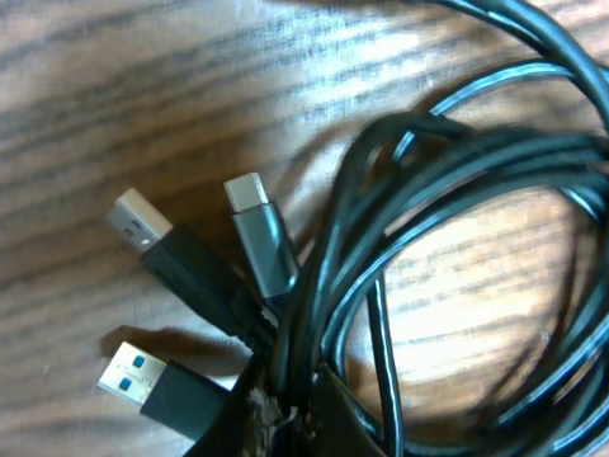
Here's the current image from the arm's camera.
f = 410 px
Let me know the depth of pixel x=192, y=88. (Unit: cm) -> Around 9.5 cm.
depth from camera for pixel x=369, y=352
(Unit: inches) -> Pixel x=369, y=352 sits about 4.8 in away.
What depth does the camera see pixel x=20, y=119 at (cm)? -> 9.0 cm.
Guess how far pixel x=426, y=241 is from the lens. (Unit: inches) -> Estimated at 4.6 in.
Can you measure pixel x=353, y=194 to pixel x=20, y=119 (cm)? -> Around 7.7 cm.
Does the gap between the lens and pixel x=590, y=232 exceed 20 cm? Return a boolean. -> False
